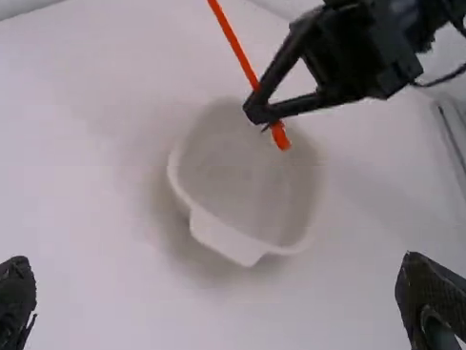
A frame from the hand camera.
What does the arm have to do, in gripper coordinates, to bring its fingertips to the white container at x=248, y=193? 34 millimeters to the right, then 147 millimeters down, then 251 millimeters forward
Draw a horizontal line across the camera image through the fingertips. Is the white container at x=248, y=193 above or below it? above
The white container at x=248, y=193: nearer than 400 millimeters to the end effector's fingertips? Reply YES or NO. YES
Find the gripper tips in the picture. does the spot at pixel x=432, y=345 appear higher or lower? lower
